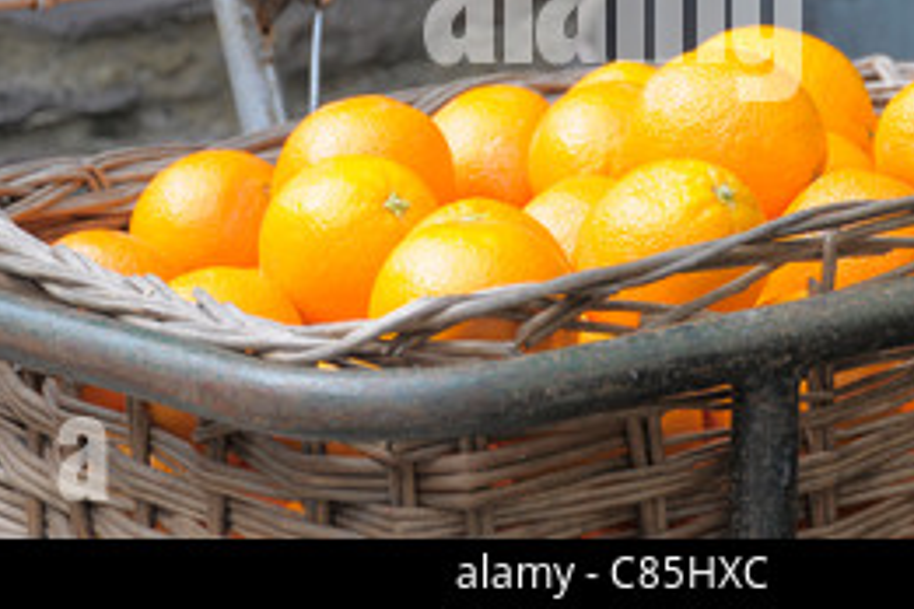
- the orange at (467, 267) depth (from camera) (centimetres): 121.9
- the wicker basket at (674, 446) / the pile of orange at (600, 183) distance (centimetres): 15.7
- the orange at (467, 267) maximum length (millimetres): 71
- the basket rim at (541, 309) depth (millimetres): 1190
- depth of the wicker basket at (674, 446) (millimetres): 1227
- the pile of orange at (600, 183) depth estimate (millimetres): 1352
